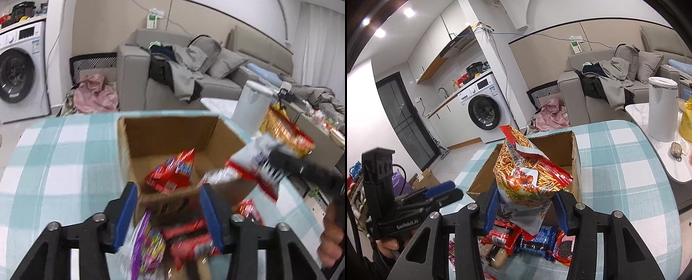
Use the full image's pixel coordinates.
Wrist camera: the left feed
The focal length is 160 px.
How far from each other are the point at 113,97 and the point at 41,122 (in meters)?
1.42

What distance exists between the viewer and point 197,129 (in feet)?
1.30

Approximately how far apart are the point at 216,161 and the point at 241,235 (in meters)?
0.35

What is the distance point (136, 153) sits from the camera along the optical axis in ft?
1.27

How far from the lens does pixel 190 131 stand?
0.40 m

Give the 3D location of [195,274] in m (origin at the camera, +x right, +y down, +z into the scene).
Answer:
(0.040, 0.216, 0.190)

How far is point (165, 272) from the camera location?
0.648ft

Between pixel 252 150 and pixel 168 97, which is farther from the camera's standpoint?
pixel 168 97

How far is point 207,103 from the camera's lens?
3.767ft

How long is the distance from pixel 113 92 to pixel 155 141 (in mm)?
1756

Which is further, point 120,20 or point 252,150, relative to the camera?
point 120,20

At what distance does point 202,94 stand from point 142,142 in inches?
56.27

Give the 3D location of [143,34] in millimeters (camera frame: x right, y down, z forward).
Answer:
(-346, -1302, 1662)

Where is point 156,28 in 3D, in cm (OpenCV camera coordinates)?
(-19.9, -149.1, 176.7)

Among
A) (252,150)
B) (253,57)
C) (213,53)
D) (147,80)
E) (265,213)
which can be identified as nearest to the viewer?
(252,150)

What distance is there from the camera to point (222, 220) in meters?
0.08

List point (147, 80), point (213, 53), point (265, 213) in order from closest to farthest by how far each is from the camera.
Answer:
1. point (265, 213)
2. point (147, 80)
3. point (213, 53)

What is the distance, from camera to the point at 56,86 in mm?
1365

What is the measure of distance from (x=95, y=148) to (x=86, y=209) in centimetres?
18.8

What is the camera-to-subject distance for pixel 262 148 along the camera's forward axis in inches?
7.50

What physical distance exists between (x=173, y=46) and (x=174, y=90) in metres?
0.76

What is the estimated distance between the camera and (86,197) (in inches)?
11.59

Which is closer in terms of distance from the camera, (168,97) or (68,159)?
(68,159)
